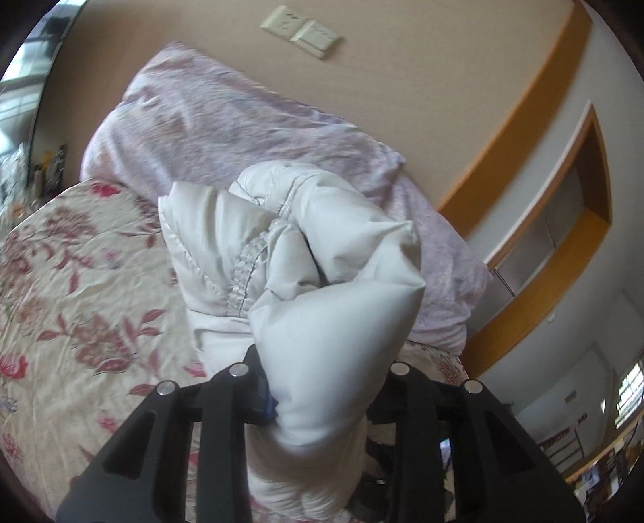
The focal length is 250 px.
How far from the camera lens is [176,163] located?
36.5cm

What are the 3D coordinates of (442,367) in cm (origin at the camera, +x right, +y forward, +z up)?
(35.8, 61.5, -31.0)

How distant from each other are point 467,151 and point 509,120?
8.26 inches

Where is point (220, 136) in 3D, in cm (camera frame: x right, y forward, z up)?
(-18.9, 39.4, 23.8)

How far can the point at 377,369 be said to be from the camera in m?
0.065

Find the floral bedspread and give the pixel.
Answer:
(81,305)

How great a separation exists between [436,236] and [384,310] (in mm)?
600

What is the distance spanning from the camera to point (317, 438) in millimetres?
62

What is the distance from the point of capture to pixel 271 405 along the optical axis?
6.7 cm

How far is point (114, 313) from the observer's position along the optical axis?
21.2 centimetres

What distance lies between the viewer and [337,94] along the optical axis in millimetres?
483

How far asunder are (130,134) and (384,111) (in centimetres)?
56.8

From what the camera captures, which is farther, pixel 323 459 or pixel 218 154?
pixel 218 154

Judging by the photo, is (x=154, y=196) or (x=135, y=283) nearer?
(x=135, y=283)

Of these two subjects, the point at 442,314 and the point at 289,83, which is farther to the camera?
the point at 442,314

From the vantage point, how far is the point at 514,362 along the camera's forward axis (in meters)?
1.383

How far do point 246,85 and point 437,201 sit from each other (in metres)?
0.592

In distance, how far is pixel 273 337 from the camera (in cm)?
7.2
